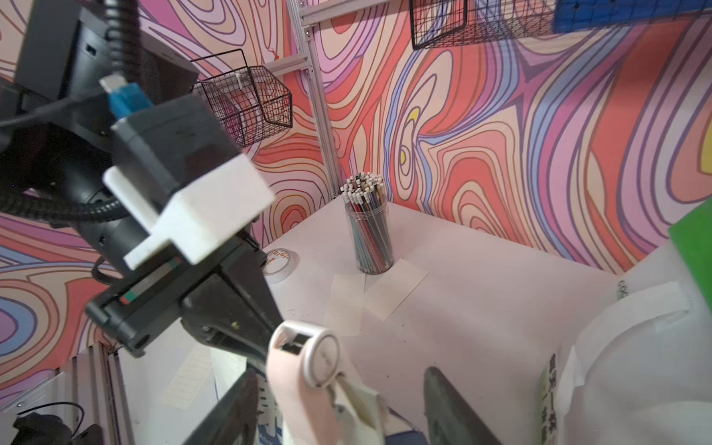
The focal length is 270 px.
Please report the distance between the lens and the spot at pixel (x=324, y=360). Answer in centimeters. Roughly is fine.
14 cm or so.

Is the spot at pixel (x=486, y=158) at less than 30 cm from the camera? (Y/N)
N

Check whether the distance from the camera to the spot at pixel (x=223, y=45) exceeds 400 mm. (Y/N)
Y

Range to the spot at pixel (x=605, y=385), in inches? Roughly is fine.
Roughly 8 in.

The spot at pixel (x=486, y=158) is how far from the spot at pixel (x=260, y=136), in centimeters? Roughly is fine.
Around 53 cm, point to point.

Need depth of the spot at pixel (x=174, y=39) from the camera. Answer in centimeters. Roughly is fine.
That's 53 cm.

